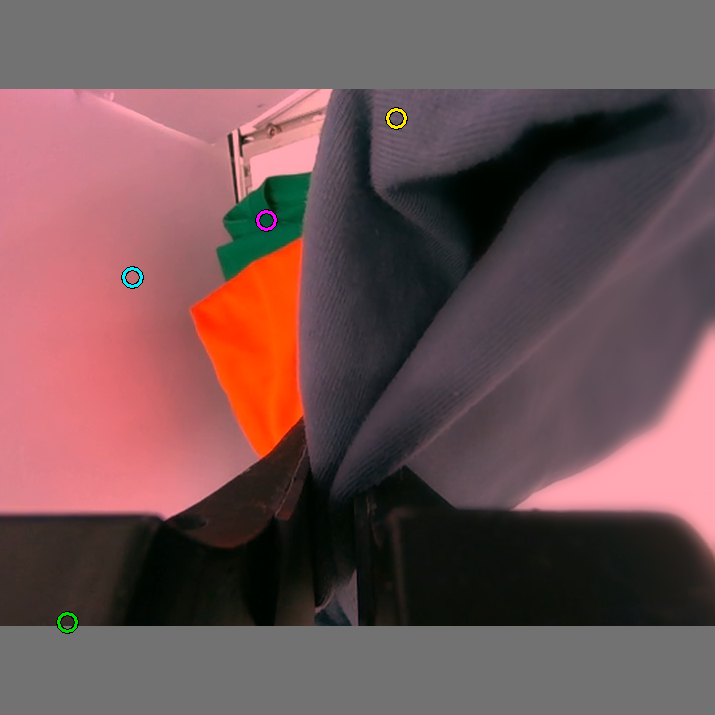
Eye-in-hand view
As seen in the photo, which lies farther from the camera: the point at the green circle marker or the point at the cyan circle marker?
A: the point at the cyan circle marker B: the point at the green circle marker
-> A
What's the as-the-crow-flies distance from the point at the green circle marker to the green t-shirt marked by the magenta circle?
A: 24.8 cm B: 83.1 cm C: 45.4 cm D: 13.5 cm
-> C
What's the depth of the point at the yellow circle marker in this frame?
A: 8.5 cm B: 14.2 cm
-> A
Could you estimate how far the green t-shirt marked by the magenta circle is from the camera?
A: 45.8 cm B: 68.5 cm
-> A
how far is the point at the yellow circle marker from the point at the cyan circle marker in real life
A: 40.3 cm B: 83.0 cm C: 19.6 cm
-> A
